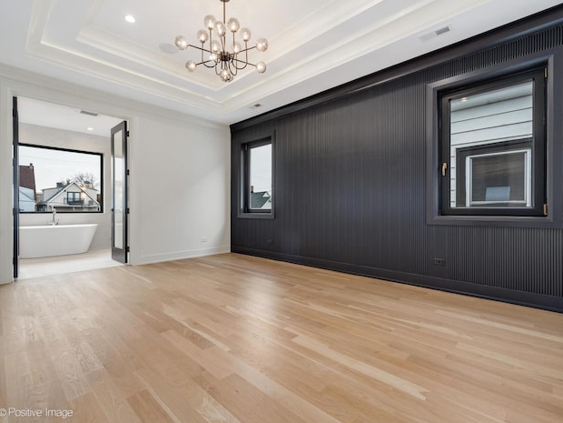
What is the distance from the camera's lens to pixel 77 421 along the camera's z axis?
1.20 m

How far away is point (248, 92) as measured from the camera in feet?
15.5

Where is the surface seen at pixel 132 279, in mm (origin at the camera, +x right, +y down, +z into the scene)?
(-2031, 926, 3729)

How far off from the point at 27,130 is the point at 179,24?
5.13m

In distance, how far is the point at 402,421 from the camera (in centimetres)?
122

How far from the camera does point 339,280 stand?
374 centimetres

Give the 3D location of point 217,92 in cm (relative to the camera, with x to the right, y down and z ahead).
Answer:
(-112, -207, 481)

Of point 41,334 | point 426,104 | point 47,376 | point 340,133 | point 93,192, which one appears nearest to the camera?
point 47,376

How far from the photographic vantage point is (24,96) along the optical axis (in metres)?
3.77

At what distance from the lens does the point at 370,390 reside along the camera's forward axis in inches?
56.7

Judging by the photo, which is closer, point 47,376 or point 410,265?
point 47,376

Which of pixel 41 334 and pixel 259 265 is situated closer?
pixel 41 334

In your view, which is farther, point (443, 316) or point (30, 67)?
point (30, 67)

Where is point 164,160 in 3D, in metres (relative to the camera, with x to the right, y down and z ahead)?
(-2.18, -0.95, 5.14)

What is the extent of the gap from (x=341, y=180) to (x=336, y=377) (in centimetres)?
313

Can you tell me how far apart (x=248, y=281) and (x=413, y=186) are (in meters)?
2.46

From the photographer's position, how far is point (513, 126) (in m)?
2.97

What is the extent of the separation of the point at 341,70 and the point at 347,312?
3024mm

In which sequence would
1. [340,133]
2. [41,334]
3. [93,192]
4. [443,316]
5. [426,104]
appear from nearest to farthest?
[41,334] < [443,316] < [426,104] < [340,133] < [93,192]

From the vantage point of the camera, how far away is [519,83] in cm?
291

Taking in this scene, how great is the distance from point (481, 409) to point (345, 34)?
3.56 m

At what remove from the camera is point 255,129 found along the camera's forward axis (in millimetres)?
5688

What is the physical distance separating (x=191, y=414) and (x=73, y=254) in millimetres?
6271
